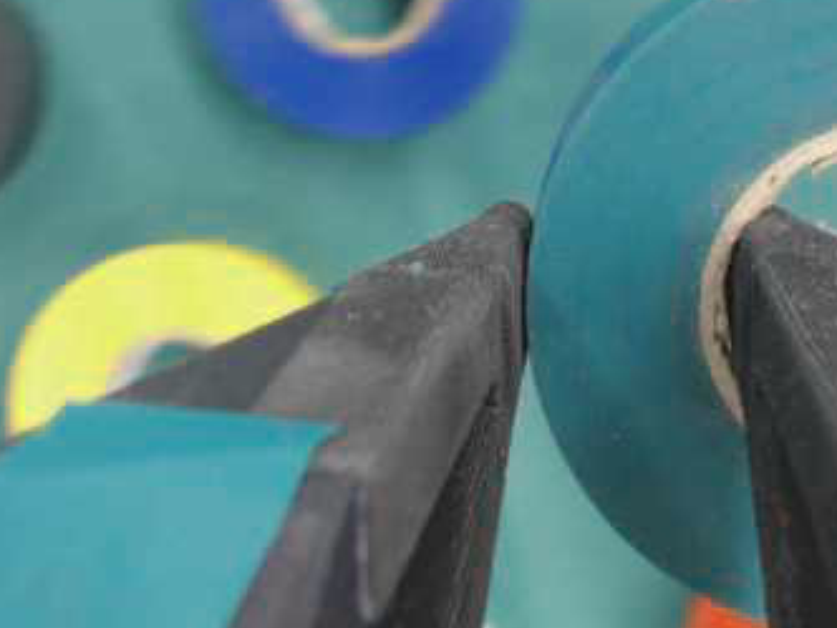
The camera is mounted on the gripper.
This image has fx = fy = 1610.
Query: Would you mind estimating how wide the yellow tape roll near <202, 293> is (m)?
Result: 0.024 m
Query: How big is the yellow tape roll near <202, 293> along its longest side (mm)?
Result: 64 mm
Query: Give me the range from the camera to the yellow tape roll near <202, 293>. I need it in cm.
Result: 37.7 cm
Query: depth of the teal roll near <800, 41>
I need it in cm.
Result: 14.0 cm
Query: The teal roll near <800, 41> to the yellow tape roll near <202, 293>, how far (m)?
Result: 0.265 m
